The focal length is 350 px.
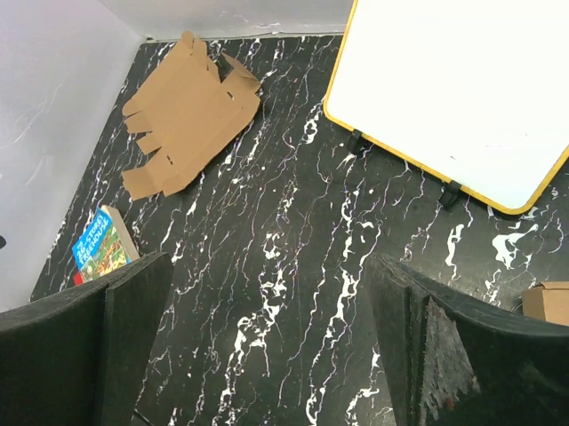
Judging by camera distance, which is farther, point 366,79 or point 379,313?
point 366,79

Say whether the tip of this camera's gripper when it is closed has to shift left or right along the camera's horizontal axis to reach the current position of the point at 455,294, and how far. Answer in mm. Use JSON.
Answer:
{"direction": "right", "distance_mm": 54}

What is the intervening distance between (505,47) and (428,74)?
0.078 m

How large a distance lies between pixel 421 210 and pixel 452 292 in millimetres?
373

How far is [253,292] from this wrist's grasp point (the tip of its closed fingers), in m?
0.390

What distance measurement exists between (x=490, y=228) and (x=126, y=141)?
0.731 metres

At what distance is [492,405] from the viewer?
6.7 centimetres

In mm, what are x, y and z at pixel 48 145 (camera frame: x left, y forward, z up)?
(537, 785, 162)

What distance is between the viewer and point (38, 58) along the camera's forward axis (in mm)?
732

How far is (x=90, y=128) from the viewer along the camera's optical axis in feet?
2.777

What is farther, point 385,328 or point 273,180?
point 273,180

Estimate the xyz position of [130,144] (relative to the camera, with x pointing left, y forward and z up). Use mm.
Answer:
(345, 776, 161)

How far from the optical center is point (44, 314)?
7.7cm

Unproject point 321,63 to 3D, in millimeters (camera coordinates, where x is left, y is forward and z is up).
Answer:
(-61, 587, 258)

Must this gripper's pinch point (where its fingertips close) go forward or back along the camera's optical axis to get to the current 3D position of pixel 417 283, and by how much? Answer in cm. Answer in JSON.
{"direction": "back", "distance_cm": 4.9}

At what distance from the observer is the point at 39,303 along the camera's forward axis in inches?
3.40

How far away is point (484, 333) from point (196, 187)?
61.6 centimetres

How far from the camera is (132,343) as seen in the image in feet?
0.355

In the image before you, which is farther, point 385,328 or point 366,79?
point 366,79

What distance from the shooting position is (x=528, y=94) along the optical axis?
0.339m

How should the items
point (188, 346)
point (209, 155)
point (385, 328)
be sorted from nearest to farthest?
1. point (385, 328)
2. point (188, 346)
3. point (209, 155)

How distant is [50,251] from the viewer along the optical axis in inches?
31.89

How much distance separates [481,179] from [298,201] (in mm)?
248

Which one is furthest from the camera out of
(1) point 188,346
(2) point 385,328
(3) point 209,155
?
(3) point 209,155

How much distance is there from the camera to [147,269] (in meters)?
0.121

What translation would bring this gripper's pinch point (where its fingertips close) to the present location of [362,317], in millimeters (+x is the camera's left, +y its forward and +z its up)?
(-106, 293, -111)
